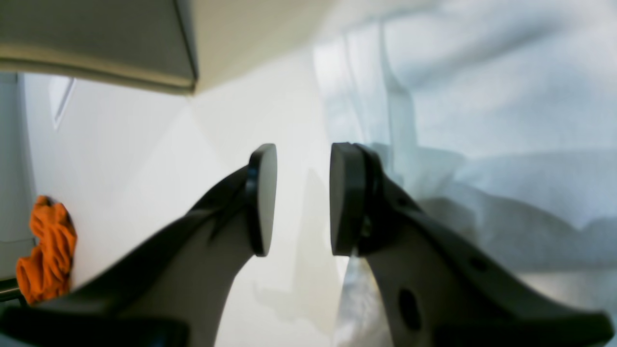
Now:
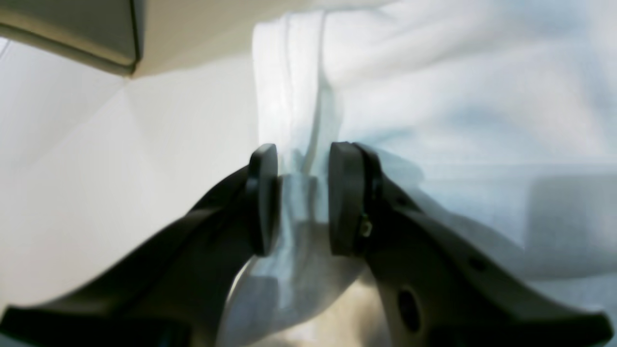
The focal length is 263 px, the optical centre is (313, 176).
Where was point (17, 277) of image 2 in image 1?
hidden
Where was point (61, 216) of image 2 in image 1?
hidden
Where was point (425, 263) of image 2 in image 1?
on the gripper
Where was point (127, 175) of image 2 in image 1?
hidden
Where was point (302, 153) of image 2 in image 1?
hidden
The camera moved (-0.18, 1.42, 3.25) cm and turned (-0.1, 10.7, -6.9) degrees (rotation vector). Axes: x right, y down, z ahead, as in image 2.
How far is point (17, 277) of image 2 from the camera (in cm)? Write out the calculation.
Same point in image 1: hidden, so can't triangulate
Estimated depth ≈ 27.3 cm
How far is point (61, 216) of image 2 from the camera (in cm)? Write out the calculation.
Same point in image 1: hidden, so can't triangulate
Estimated depth ≈ 22.4 cm
